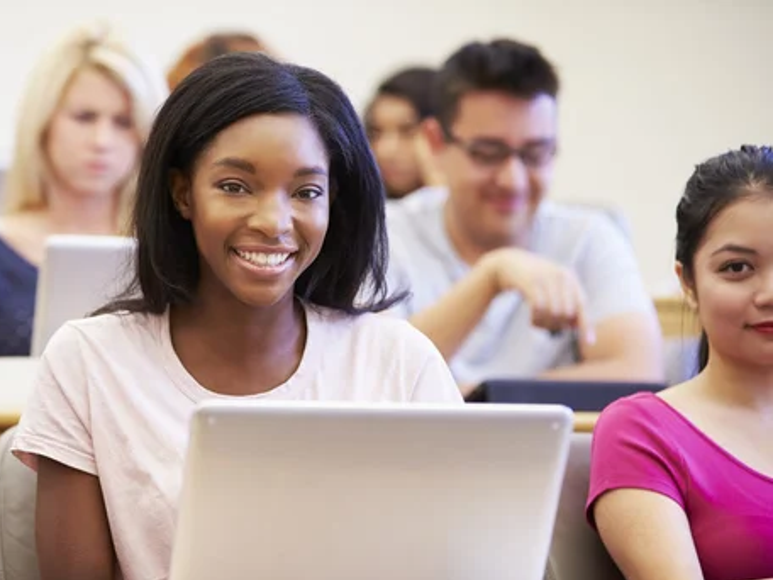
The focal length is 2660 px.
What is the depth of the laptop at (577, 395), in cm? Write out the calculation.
Edge pixels: (477, 386), (658, 391)
True size ≈ 23.6 cm
Size in the image = sqrt((658 - 477)^2 + (391 - 386)^2) = 181 px
Distance from the camera = focal length * true size / size in the image = 2660 * 23.6 / 181 = 346.8 cm
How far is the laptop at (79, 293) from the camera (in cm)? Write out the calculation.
Edge pixels: (48, 238), (47, 342)
True size ≈ 14.0 cm
Size in the image = sqrt((48 - 47)^2 + (342 - 238)^2) = 104 px
Distance from the camera = focal length * true size / size in the image = 2660 * 14.0 / 104 = 358.1 cm
